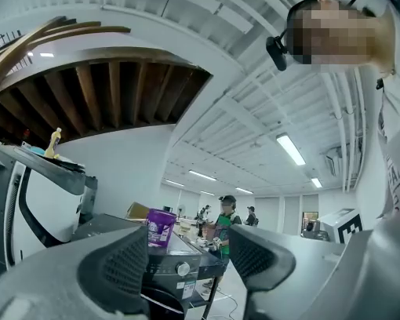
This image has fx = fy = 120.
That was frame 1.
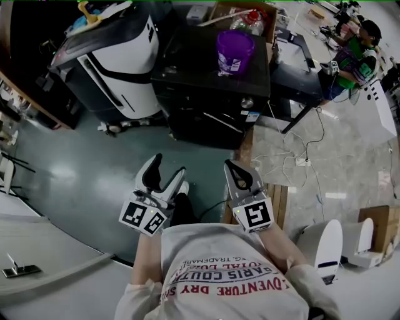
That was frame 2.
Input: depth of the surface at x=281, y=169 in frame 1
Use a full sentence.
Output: The camera sees the surface at x=281, y=169 in frame 1 at a depth of 10.2 feet.
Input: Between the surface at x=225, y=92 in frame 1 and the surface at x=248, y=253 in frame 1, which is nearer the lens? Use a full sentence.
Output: Weighing the surface at x=248, y=253 in frame 1 against the surface at x=225, y=92 in frame 1 for camera distance, the nearer is the surface at x=248, y=253 in frame 1.
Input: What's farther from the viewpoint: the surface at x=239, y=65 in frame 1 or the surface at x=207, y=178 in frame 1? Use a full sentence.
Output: Ranking the surface at x=239, y=65 in frame 1 and the surface at x=207, y=178 in frame 1 by depth, the farther comes out as the surface at x=207, y=178 in frame 1.
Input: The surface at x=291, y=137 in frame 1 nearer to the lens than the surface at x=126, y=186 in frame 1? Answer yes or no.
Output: No.
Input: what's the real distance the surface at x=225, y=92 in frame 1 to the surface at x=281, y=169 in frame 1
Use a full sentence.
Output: Between the surface at x=225, y=92 in frame 1 and the surface at x=281, y=169 in frame 1, the distance is 9.6 feet.
